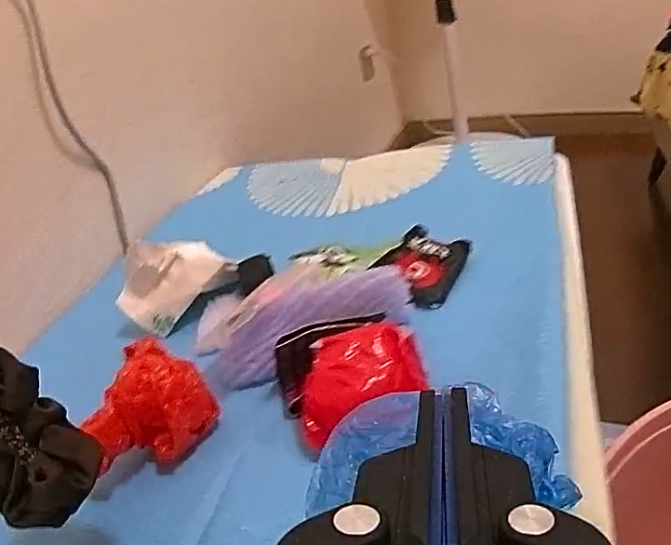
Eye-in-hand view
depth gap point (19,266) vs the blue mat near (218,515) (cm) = 18.7
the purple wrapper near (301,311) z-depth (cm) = 36.6
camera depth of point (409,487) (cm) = 8.8
